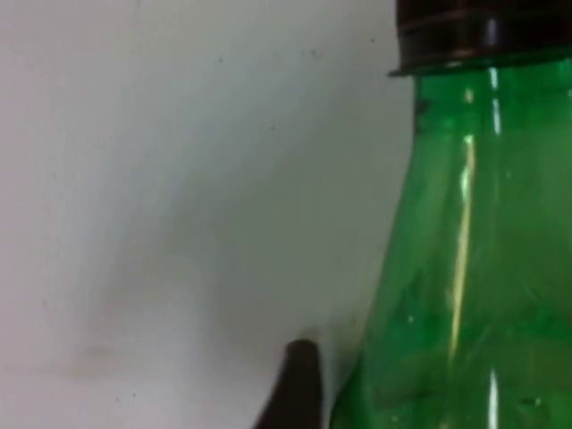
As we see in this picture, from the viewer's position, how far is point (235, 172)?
111 mm

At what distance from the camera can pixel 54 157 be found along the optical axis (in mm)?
109

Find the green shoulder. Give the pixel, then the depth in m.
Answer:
[465, 269], 0.101 m

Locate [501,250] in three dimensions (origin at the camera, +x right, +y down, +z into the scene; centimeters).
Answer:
(3.9, 0.4, 9.9)

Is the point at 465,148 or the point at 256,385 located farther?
the point at 256,385

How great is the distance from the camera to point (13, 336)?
118mm

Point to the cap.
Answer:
[483, 30]

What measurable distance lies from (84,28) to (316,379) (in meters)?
0.078

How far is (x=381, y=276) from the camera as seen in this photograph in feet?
0.387

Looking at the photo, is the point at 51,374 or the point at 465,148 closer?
the point at 465,148

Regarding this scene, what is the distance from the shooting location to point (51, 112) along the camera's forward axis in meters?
0.107

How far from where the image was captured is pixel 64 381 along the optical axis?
0.121 m

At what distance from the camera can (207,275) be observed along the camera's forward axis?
116 millimetres

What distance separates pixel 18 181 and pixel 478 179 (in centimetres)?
8.9

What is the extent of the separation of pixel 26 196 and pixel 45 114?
0.055 feet

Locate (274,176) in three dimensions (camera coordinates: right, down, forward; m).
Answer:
(-0.002, -0.011, 0.112)

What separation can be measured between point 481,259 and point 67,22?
0.088m

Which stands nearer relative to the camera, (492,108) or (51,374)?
(492,108)

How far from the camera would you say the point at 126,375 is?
0.121 m
